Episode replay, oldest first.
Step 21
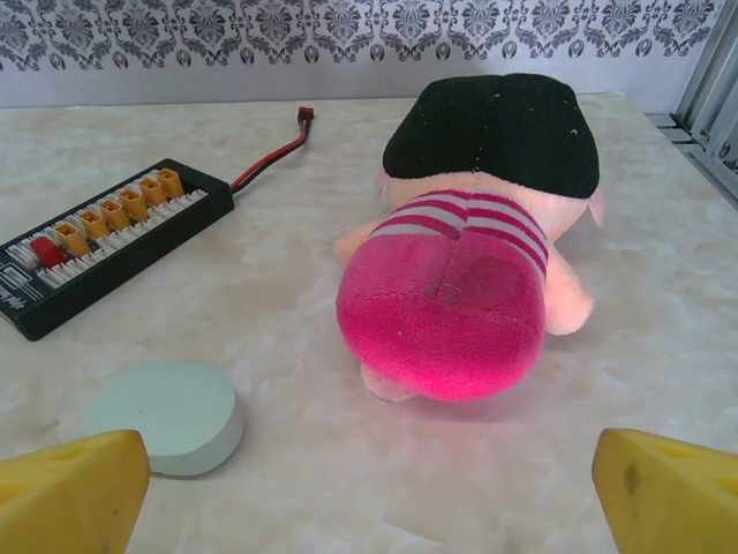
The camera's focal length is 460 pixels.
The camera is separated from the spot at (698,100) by 41.9 cm.
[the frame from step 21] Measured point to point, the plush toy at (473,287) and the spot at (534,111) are 10.2 cm apart.
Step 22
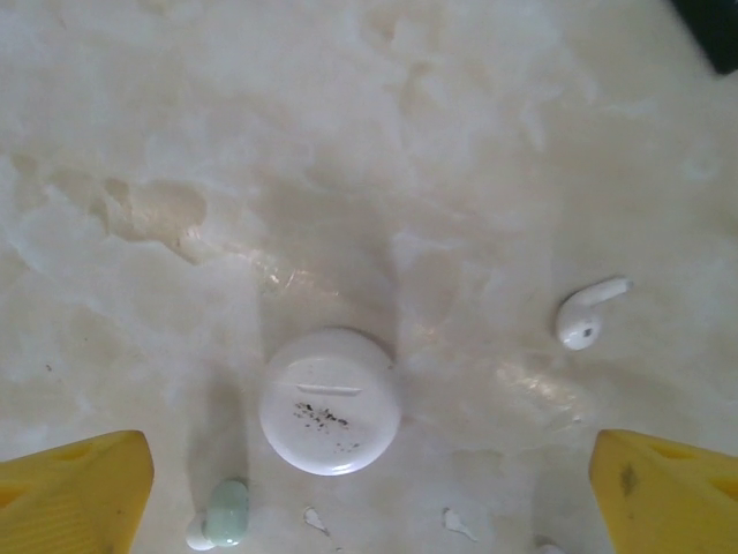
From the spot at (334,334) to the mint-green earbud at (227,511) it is 7.1 cm.
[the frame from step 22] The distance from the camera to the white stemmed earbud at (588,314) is 16.0 cm.
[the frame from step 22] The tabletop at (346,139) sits 16.8 cm from the camera.
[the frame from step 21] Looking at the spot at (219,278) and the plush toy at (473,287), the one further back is the spot at (219,278).
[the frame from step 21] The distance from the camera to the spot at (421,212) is 19.1 cm.
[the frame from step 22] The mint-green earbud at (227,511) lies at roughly 15.6 cm from the camera.
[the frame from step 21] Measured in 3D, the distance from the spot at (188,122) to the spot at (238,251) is 20.1 cm.
